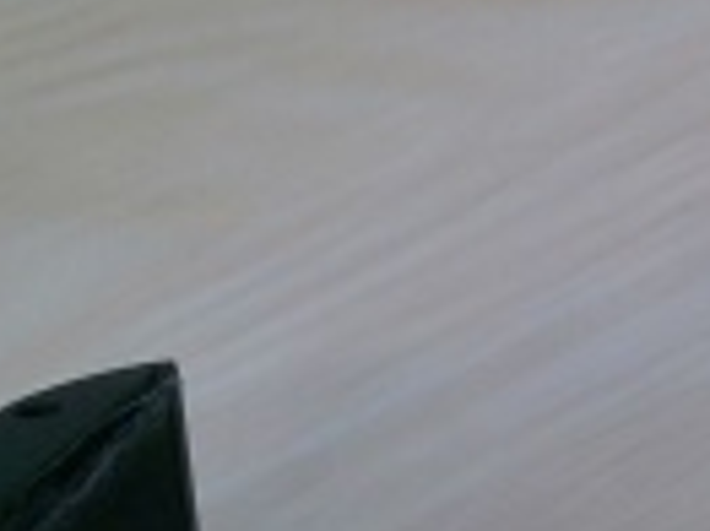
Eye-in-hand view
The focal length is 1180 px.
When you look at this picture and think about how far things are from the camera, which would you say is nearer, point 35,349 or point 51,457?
Point 51,457.
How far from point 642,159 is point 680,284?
Approx. 1.9cm.
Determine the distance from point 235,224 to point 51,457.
Approx. 7.6cm.
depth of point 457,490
Approx. 13.2cm.
